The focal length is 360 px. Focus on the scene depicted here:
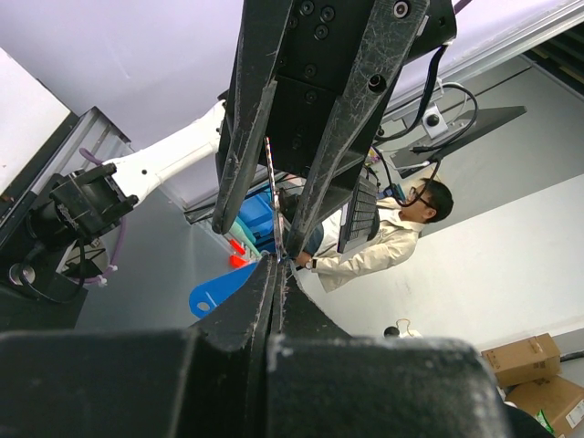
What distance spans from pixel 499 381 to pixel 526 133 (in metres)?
1.993

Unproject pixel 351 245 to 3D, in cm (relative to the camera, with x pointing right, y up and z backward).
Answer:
(12.1, -4.3, -70.8)

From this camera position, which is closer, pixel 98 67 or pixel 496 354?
pixel 98 67

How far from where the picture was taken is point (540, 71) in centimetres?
316.4

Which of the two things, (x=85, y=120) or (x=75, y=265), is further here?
(x=85, y=120)

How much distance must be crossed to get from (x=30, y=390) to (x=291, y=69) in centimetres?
17.1

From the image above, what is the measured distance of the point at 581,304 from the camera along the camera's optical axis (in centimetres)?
187.9

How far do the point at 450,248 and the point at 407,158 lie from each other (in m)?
1.986

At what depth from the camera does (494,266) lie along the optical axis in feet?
7.217

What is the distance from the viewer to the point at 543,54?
3241 mm

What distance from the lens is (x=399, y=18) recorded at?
14.6 centimetres

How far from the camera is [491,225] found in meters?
2.363

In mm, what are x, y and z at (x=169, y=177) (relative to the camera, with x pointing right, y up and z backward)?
(-161, 61, -477)

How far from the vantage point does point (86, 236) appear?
0.442 meters

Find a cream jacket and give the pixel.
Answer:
(388, 246)

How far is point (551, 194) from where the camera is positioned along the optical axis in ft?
7.537

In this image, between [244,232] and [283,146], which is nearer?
[283,146]

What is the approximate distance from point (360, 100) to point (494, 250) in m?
2.473
